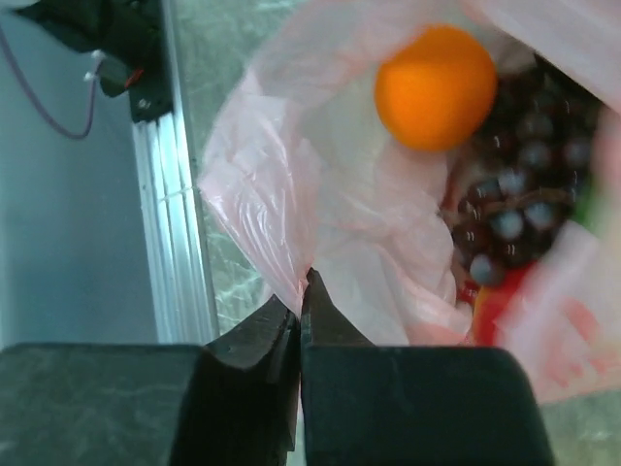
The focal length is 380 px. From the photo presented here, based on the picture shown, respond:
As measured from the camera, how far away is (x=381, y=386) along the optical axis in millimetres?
32

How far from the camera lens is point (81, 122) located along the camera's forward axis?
21.93 inches

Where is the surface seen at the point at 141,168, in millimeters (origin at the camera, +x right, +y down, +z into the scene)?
(-228, -81, 490)

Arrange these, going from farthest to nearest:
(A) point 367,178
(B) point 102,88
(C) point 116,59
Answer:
(B) point 102,88 → (C) point 116,59 → (A) point 367,178

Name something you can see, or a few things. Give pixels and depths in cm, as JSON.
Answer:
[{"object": "orange ball", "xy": [437, 85], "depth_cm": 22.6}]

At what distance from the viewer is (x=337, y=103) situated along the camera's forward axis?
0.26 metres

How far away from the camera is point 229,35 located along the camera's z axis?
1.401 feet

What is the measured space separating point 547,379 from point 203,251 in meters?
0.35

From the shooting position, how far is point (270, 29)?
399 mm

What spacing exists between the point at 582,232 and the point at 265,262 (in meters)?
0.17

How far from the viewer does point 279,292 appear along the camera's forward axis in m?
0.12

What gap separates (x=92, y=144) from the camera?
541mm

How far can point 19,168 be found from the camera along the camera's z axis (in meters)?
0.65

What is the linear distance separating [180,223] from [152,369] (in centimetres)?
44.6

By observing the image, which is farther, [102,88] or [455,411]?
[102,88]

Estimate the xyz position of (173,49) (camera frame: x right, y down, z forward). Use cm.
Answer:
(-18.0, -22.5, 47.1)

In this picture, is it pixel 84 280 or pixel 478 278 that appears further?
pixel 84 280

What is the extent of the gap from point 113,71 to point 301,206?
20.35 inches
